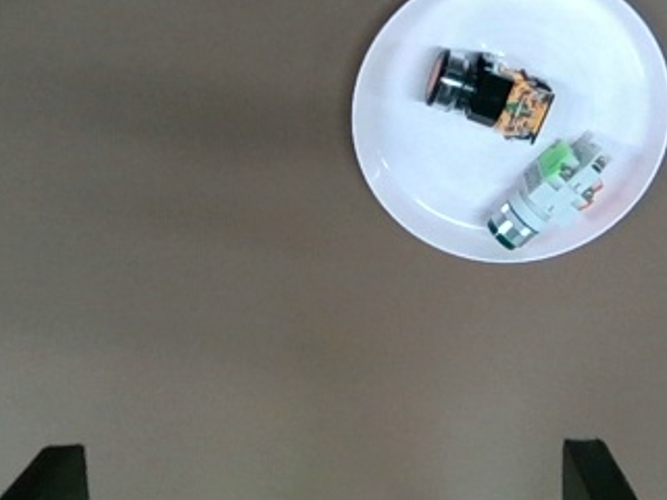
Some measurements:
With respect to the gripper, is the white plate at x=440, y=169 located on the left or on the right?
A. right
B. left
A
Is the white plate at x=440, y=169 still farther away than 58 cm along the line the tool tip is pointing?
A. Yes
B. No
B
